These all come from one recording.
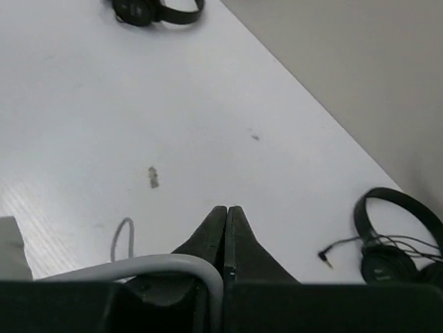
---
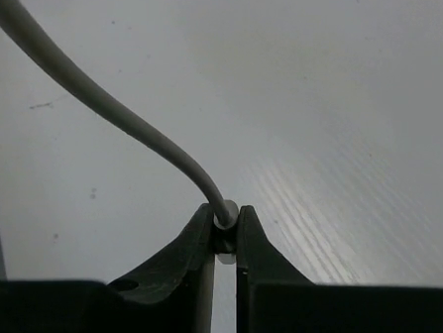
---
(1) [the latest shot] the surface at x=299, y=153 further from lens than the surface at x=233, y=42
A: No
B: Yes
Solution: A
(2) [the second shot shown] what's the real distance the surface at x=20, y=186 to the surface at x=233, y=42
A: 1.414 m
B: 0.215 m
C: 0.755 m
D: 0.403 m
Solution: B
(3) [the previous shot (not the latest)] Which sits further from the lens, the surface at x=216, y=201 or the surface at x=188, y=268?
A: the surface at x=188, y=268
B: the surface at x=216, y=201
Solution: B
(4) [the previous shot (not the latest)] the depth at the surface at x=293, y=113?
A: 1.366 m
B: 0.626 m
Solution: B
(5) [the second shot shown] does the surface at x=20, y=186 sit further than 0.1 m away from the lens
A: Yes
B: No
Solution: A
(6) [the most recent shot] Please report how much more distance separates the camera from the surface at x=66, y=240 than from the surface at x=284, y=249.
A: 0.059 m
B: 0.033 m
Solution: A
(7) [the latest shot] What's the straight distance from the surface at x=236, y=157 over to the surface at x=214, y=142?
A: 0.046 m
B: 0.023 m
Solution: B
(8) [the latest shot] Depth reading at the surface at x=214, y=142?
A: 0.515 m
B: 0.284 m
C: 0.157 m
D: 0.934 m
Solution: B
